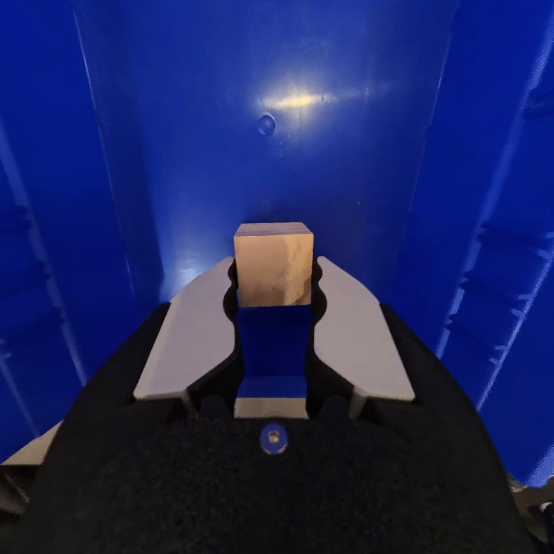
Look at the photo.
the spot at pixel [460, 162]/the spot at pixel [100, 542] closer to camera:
the spot at pixel [100, 542]
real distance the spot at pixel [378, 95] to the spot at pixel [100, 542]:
19 centimetres
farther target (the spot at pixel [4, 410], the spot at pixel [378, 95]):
the spot at pixel [378, 95]
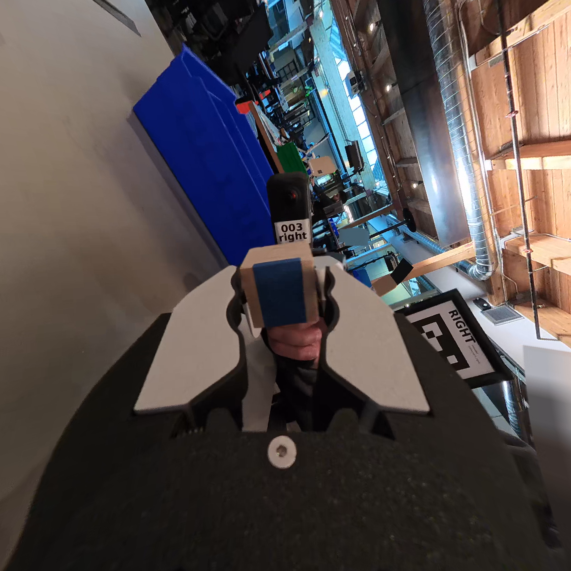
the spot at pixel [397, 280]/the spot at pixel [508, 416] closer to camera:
the spot at pixel [397, 280]
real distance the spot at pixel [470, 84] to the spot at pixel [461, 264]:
273 centimetres
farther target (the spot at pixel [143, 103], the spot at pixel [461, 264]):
the spot at pixel [461, 264]
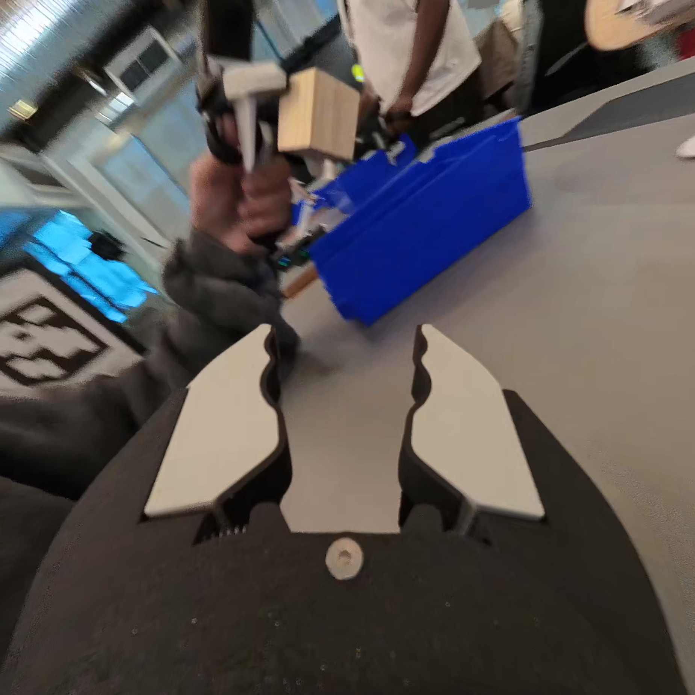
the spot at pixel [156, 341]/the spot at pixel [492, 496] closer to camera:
the spot at pixel [492, 496]
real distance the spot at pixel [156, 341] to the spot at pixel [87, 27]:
361 centimetres
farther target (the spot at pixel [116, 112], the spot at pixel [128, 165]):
the spot at pixel [128, 165]
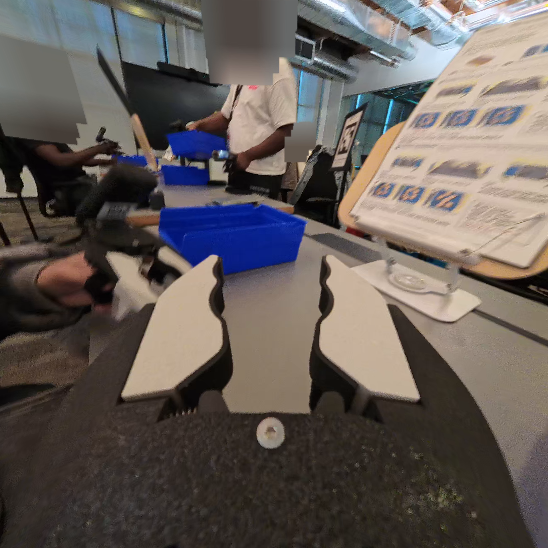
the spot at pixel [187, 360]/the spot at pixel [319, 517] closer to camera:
the spot at pixel [319, 517]
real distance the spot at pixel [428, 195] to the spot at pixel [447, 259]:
12 centimetres
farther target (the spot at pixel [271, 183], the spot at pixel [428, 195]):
the spot at pixel [271, 183]
